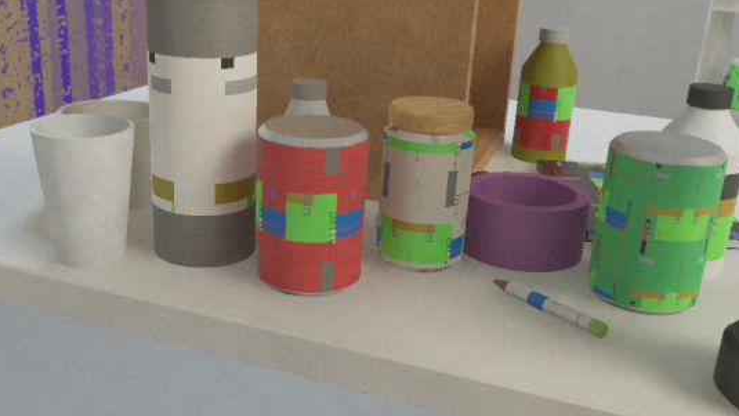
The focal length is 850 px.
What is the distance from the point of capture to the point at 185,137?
1.881ft

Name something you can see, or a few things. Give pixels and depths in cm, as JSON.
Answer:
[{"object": "can", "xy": [655, 221], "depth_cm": 55.3}, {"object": "cup", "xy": [86, 185], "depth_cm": 56.4}, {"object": "jar", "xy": [424, 183], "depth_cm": 59.2}]

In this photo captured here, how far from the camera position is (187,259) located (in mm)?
603

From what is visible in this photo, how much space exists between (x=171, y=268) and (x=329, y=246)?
12.4 centimetres

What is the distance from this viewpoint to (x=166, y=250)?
609 mm

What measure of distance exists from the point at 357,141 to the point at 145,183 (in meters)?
0.25

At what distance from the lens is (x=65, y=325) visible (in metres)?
2.04

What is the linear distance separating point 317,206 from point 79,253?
0.18m

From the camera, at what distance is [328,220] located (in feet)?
1.81

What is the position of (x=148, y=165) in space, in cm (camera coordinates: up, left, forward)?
(3.6, 18.7, 70.9)

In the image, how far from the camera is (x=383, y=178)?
0.61m

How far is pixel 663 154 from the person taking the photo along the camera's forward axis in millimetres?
545

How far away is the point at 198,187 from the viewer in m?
0.58

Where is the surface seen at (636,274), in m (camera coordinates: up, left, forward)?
(-0.044, -0.175, 0.568)
